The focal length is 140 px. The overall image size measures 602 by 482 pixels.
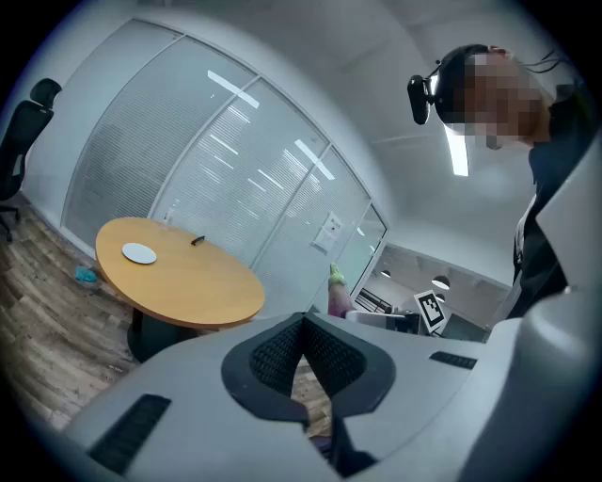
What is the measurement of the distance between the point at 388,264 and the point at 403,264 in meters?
0.524

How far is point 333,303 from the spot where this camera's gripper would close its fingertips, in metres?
0.113

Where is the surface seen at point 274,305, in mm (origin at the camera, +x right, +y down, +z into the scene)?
(-372, 860, 1773)

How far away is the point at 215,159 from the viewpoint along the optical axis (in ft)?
3.446

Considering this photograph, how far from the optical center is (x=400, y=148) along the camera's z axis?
185.7 centimetres

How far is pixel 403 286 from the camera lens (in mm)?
3922

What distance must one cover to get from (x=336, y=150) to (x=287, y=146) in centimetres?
67.4

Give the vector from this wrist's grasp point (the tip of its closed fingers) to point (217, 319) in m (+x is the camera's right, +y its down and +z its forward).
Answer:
(-0.313, 0.231, 0.321)

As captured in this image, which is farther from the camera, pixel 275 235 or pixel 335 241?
pixel 335 241

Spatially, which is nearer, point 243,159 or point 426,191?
point 243,159

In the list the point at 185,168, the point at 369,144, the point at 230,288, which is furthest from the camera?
the point at 369,144

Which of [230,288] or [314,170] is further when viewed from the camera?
[314,170]

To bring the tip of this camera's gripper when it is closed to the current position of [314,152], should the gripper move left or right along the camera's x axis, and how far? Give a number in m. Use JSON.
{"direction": "right", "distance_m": 0.137}

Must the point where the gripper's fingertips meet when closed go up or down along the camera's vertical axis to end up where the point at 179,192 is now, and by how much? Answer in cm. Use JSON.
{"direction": "up", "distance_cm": 47.0}

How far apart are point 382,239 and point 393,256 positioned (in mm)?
2021

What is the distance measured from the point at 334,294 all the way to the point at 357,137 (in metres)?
2.335

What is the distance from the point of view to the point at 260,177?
1.294m

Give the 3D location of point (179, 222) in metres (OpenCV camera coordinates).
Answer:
(-1.088, -0.161, 1.024)

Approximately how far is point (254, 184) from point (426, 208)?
337.8 cm

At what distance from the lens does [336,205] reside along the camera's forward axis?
1.855m

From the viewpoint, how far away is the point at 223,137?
1.022m

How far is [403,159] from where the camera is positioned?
2.050 metres

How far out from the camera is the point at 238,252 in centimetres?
137.1

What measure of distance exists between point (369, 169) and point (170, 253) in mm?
2542

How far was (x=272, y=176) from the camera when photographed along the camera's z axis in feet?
4.426

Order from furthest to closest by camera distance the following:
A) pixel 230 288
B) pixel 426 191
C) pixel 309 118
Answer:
pixel 426 191, pixel 309 118, pixel 230 288

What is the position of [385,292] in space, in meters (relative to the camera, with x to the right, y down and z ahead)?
(2.788, 1.736, 4.241)
